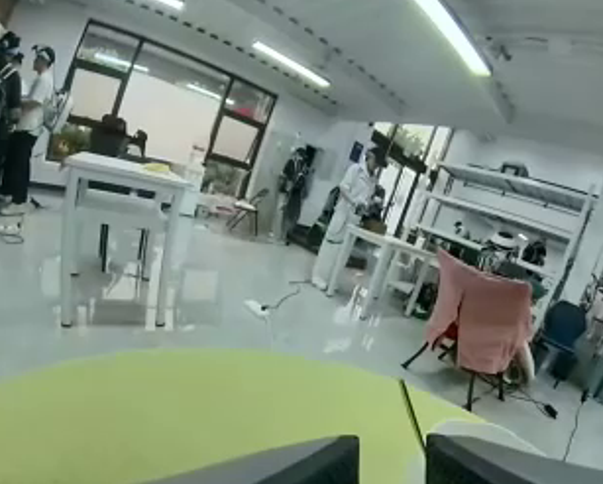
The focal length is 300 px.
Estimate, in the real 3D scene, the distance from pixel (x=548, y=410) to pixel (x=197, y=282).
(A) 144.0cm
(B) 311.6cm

(B) 311.6cm

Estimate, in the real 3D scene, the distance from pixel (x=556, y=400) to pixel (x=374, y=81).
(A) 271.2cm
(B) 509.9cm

(B) 509.9cm

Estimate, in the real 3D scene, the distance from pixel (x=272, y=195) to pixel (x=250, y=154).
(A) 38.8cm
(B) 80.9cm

(B) 80.9cm

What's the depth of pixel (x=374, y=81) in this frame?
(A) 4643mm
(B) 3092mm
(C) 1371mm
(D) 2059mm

(A) 4643mm

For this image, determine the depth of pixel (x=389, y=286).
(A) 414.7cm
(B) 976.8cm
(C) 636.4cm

(A) 414.7cm

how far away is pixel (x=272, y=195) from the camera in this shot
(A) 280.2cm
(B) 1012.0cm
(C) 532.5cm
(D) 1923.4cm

(C) 532.5cm

